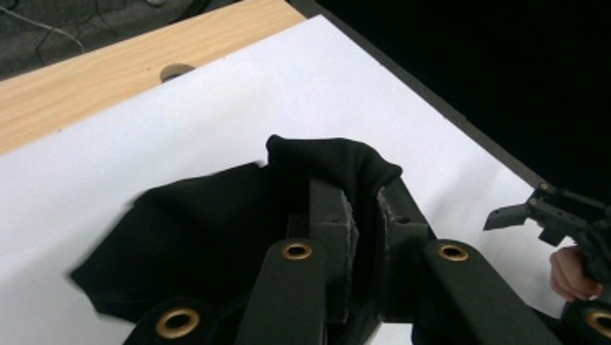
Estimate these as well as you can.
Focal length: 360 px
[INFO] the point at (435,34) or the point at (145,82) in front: point at (145,82)
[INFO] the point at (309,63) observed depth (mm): 494
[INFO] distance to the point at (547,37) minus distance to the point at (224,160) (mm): 488
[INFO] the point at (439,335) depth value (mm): 65
